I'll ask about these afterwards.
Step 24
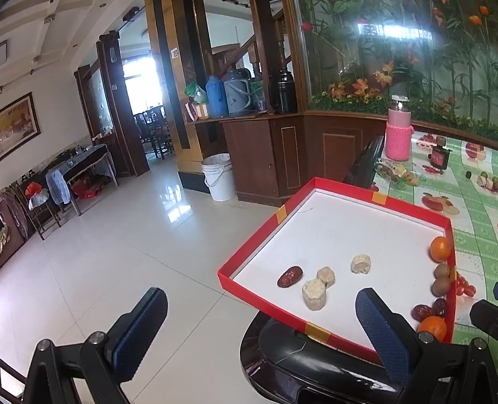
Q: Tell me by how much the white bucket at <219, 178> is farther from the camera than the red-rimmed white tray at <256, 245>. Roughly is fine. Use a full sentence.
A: Along the optical axis, the white bucket at <219, 178> is offset behind the red-rimmed white tray at <256, 245> by 5 ft.
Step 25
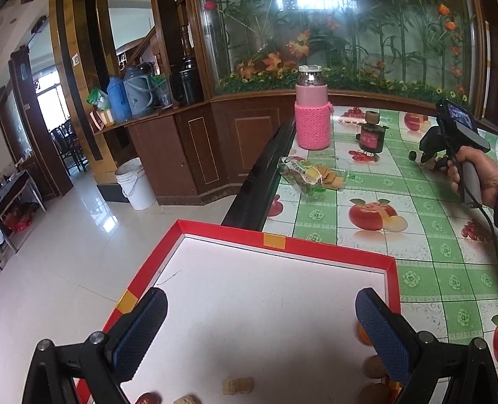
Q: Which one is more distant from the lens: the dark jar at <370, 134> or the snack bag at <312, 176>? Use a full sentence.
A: Depth comparison of the dark jar at <370, 134> and the snack bag at <312, 176>: the farther is the dark jar.
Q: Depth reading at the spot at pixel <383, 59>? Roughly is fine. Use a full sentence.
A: The spot at pixel <383, 59> sits 3 ft from the camera.
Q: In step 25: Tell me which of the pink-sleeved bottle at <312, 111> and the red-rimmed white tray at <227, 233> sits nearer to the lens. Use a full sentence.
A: Of the pink-sleeved bottle at <312, 111> and the red-rimmed white tray at <227, 233>, the shallower in depth is the red-rimmed white tray.
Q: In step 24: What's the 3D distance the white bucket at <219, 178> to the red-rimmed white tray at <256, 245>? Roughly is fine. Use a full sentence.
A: The Euclidean distance from the white bucket at <219, 178> to the red-rimmed white tray at <256, 245> measures 6 ft.
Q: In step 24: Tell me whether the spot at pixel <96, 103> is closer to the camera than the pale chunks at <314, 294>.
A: nope
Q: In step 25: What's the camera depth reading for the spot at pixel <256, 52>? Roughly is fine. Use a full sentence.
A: The spot at pixel <256, 52> sits 4 ft from the camera.
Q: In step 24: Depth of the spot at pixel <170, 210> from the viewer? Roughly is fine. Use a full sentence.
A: The distance between the lens and the spot at pixel <170, 210> is 7 ft.
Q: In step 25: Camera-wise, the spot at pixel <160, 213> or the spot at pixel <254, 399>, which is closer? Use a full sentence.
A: Between the spot at pixel <160, 213> and the spot at pixel <254, 399>, the one closer to the camera is the spot at pixel <254, 399>.
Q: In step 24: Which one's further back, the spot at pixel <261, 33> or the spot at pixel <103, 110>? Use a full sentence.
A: Of the spot at pixel <261, 33> and the spot at pixel <103, 110>, the more remote from the camera is the spot at pixel <103, 110>.
